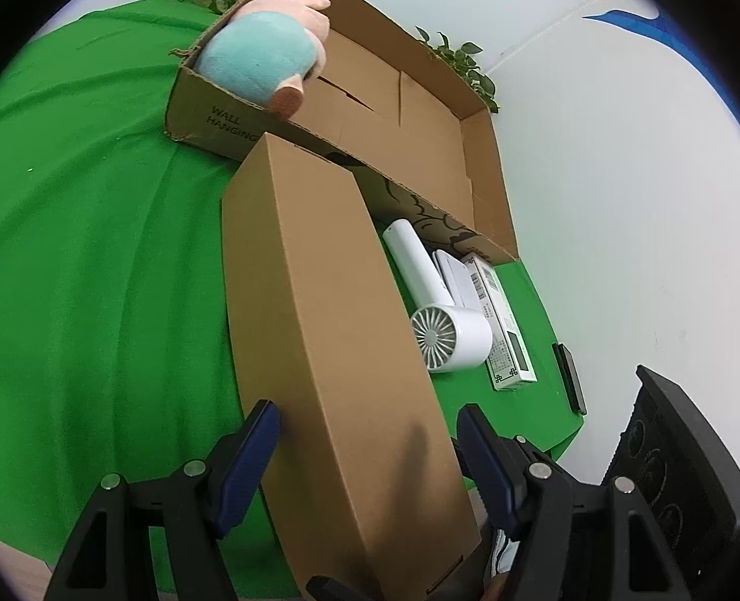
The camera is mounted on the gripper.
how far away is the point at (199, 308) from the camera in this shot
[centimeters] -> about 15.2 centimeters
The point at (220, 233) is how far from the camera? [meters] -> about 0.184 meters
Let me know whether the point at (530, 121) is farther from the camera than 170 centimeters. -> no
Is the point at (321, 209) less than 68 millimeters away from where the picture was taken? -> no
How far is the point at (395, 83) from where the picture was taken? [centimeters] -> about 41.8 centimeters
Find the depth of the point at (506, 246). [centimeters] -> about 41.9 centimeters
